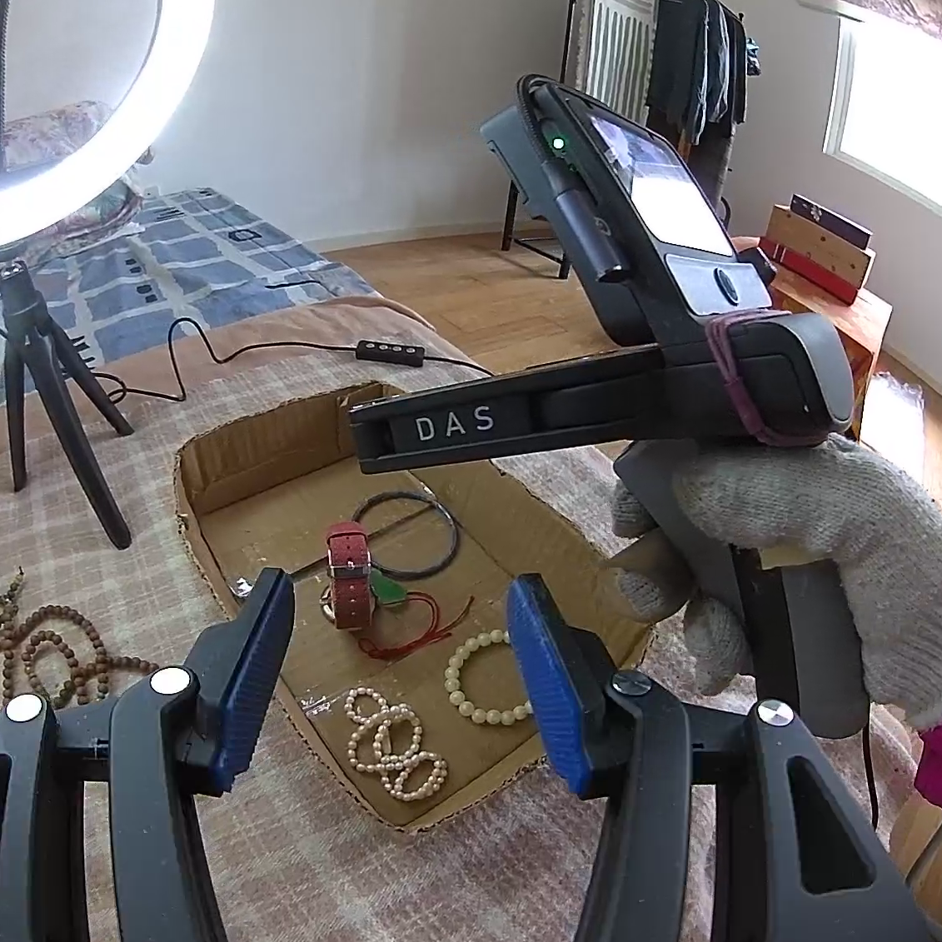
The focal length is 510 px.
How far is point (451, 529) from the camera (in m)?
0.343
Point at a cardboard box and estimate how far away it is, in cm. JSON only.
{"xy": [262, 485], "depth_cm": 35.6}
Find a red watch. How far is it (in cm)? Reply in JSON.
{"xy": [346, 541], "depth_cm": 26.0}
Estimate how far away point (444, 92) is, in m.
1.566
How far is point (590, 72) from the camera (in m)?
1.343
